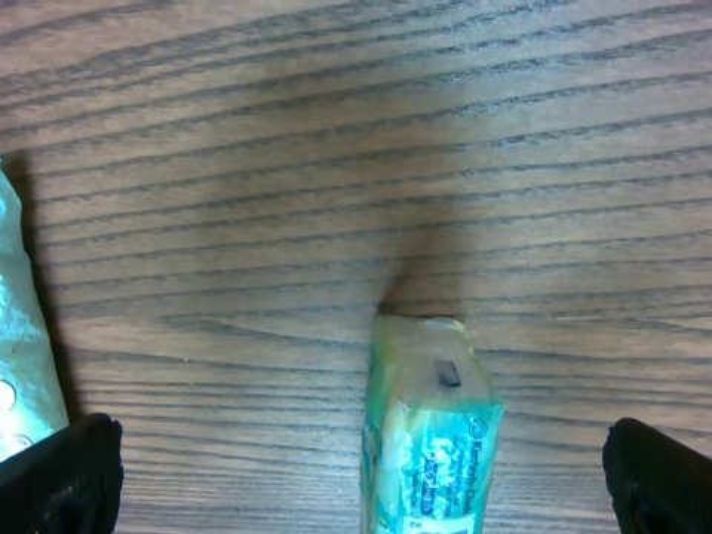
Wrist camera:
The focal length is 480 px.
* **shallower of the surface at (528, 37) and the surface at (288, 281):** The surface at (528, 37).
* **the surface at (131, 407) camera distance:** 7 inches.
* **the surface at (589, 493) distance from viewpoint:** 6 inches.
* **the surface at (444, 373) depth value:** 4 inches.
* **the surface at (94, 46) camera range:** 5 inches.
* **depth at the surface at (694, 444):** 6 inches.
* **real distance the surface at (444, 373) to the surface at (589, 493):** 4 inches.
